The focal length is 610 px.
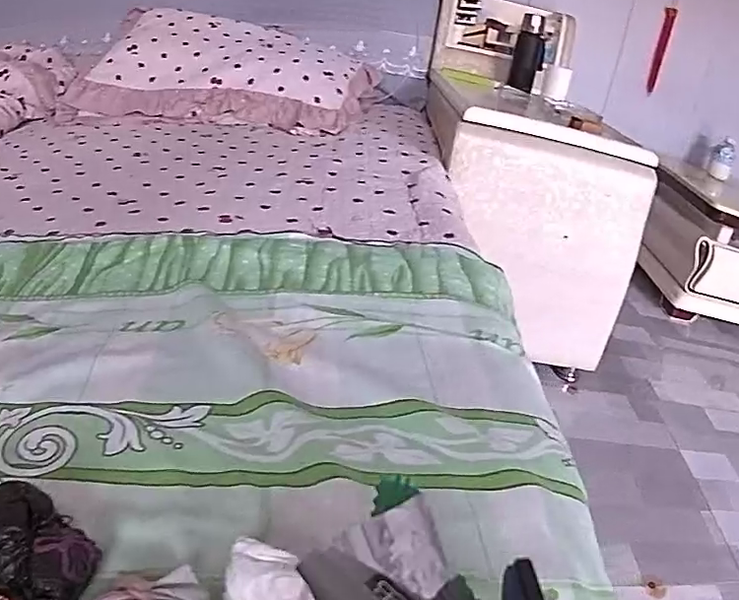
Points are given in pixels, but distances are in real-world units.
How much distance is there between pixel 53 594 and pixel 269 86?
1405 mm

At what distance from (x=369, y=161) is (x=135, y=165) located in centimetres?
47.7

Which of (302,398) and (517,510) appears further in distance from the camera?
(302,398)

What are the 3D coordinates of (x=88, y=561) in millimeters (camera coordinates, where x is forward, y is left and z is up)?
(315, 176, -148)

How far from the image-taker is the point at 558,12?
208.0 centimetres

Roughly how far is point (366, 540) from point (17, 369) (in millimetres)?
521

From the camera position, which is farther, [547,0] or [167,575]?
[547,0]

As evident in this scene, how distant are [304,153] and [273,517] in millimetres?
1014

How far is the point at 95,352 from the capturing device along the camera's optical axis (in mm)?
546

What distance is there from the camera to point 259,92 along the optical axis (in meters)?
1.48

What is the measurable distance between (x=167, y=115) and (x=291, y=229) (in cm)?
87.0

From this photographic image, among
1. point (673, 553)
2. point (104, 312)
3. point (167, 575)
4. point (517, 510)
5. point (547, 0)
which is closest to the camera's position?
point (167, 575)

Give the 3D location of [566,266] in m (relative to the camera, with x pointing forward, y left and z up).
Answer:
(1.294, -0.429, 0.084)

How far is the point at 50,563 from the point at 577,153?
1.21m

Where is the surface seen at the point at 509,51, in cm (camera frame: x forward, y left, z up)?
(191.2, -44.7, 86.6)

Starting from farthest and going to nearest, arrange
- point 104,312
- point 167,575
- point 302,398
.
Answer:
point 104,312
point 302,398
point 167,575

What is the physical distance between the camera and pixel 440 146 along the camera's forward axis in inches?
55.45

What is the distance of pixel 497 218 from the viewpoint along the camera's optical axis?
1.25 metres

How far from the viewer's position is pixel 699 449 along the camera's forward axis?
1.29 m

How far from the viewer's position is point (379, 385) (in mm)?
521

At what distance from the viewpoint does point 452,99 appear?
4.562ft

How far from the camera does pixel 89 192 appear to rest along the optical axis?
98.9 cm

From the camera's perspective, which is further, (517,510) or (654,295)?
(654,295)
